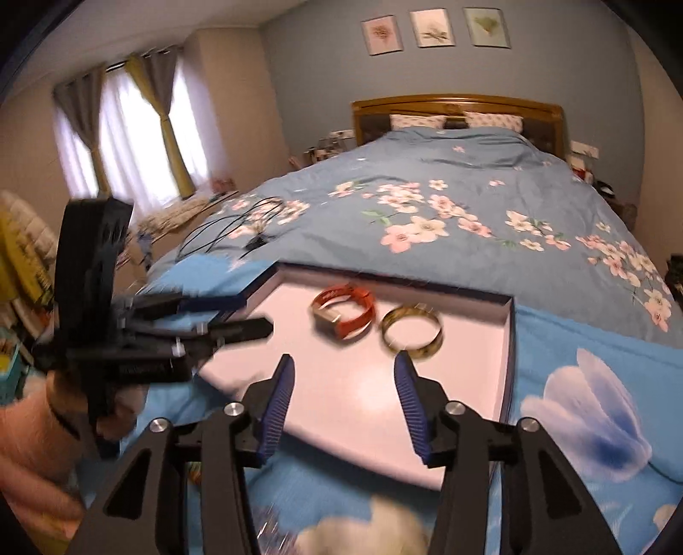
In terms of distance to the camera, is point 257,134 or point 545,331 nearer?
point 545,331

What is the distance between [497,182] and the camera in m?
0.84

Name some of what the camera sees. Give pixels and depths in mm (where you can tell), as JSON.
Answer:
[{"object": "watch", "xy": [341, 314]}, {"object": "tray", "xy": [507, 354], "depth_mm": 188}, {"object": "bangle", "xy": [412, 332]}]

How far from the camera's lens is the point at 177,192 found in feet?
6.83

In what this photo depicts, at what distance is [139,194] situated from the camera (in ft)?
5.67

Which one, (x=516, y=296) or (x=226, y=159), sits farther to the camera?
(x=226, y=159)

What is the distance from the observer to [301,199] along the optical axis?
1.01 meters

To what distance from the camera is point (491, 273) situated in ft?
1.31

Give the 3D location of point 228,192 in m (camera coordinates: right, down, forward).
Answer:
(-1.153, -1.034, 2.305)

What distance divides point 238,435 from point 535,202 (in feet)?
3.24

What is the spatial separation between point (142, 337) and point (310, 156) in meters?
2.60

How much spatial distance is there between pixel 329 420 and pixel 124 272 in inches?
85.56

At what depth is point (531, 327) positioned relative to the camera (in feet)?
0.70

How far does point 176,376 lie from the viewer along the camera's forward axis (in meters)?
0.11

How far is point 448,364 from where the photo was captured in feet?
0.70

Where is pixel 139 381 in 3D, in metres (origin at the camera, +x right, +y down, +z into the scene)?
(-0.104, 0.043, 0.098)

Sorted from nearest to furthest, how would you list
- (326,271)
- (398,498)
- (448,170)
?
1. (398,498)
2. (326,271)
3. (448,170)

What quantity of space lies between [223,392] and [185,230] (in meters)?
2.19
